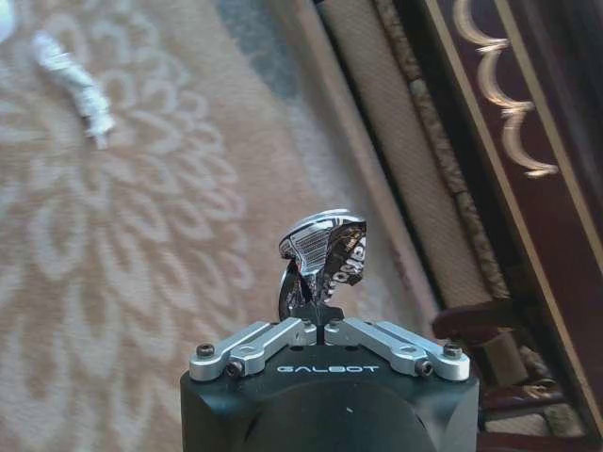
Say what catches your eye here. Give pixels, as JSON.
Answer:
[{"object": "crumpled dark-and-silver scrap", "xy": [325, 257]}]

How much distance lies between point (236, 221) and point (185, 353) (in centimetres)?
17.4

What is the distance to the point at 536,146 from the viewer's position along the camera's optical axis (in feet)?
1.98

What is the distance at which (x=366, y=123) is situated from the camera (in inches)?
71.12

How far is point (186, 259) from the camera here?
0.32 m

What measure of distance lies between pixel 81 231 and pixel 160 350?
0.10m

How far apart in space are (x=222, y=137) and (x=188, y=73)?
84 millimetres

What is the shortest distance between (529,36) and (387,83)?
1.18 meters

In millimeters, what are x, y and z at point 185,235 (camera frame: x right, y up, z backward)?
(-100, -7, -331)

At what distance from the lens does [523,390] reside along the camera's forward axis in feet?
5.10

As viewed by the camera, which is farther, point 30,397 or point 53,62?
point 53,62

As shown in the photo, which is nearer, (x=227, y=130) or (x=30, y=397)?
(x=30, y=397)

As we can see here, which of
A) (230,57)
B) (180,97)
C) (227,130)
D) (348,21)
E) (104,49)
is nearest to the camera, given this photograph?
(104,49)

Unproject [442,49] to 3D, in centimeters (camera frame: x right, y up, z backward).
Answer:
(24.7, 30.5, -62.4)

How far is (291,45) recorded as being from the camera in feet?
3.32

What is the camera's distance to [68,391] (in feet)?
0.65

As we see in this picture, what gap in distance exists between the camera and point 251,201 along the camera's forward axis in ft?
1.53

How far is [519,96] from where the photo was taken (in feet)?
1.96
